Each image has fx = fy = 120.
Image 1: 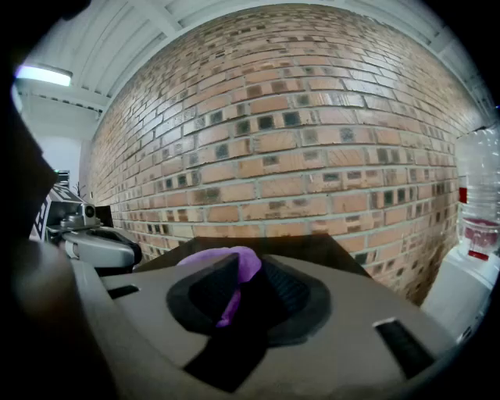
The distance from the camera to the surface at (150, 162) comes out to 420 mm.
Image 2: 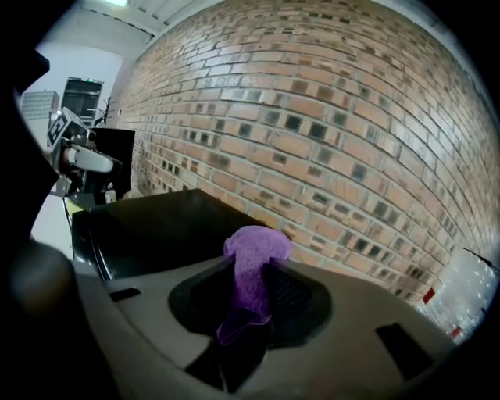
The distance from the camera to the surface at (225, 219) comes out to 334 mm.
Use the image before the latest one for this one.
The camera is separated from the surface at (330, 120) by 251 mm.
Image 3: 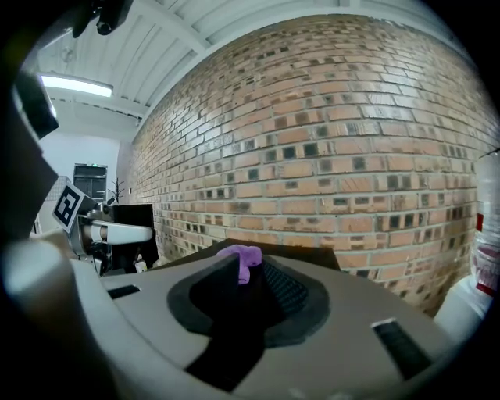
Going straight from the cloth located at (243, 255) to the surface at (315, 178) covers 305 mm.
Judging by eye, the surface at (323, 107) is 311 mm from the camera.
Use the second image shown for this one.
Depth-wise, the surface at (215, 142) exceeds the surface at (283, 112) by 107 mm.
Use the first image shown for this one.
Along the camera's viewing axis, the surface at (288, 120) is 279 mm out.
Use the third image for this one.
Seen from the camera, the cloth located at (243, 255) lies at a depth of 224 mm.
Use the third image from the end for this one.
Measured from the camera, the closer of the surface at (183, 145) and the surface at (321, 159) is the surface at (321, 159).
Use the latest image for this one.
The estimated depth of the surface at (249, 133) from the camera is 447 mm.
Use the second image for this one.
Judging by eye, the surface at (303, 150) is 299 mm from the camera.
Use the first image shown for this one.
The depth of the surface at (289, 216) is 301 mm.
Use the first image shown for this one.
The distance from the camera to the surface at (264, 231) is 320 mm.
